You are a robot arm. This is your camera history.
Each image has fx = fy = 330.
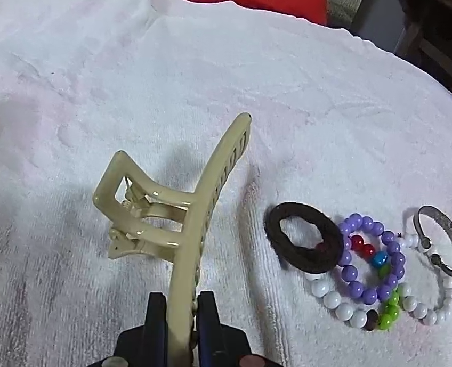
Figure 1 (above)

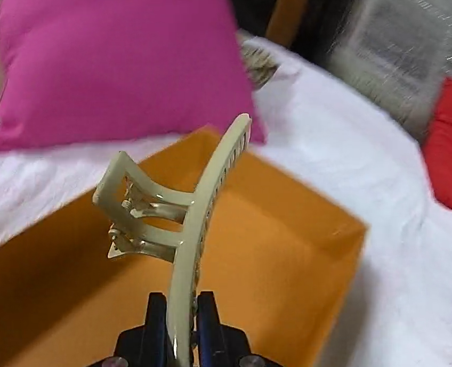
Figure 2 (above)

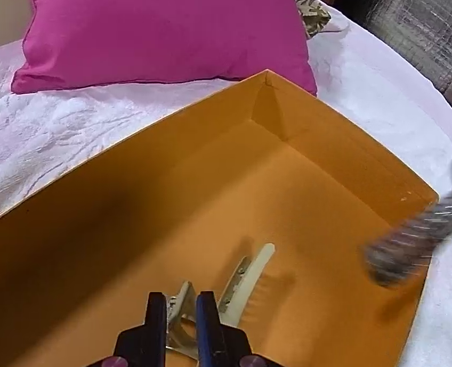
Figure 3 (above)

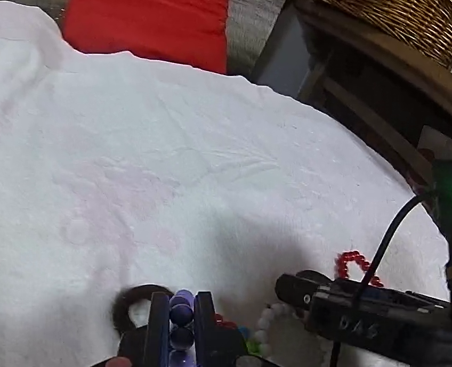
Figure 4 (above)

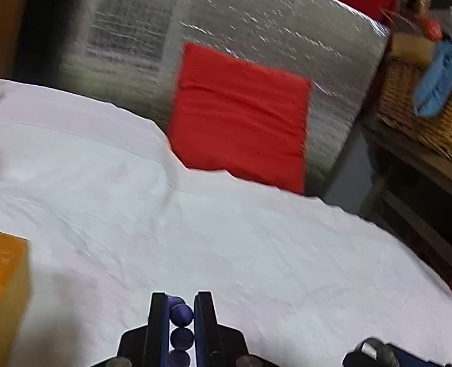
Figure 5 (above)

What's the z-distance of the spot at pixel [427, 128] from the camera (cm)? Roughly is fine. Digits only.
76
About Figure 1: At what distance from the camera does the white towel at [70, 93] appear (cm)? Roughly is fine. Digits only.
23
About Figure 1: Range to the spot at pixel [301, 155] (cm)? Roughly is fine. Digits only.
24
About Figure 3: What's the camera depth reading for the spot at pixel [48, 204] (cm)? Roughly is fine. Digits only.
15
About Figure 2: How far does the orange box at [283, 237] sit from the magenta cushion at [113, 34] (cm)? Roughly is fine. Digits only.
29
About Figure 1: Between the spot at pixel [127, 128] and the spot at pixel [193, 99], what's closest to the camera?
spot at pixel [127, 128]
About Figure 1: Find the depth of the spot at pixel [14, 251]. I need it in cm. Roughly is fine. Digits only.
14
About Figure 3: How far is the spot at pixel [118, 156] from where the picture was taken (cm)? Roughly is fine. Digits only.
19
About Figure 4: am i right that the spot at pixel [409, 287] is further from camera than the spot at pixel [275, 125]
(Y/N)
N
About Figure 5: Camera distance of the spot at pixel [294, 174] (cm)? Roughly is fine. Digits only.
91
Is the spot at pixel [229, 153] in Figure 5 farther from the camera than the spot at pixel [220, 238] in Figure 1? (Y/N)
Y
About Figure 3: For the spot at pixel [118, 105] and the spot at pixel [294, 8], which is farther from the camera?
spot at pixel [294, 8]
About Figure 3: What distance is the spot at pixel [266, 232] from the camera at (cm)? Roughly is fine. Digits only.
24
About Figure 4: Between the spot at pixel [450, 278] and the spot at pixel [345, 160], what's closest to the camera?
spot at pixel [450, 278]
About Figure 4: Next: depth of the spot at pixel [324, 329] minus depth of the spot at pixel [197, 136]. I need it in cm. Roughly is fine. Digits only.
-22
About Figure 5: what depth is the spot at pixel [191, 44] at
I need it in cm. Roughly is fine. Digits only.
94
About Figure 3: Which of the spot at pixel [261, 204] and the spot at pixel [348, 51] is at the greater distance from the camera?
spot at pixel [348, 51]
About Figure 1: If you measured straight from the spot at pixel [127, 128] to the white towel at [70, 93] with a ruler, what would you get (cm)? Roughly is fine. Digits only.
7
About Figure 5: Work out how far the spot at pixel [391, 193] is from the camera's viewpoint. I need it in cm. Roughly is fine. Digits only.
117
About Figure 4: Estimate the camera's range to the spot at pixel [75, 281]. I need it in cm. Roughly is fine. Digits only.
18
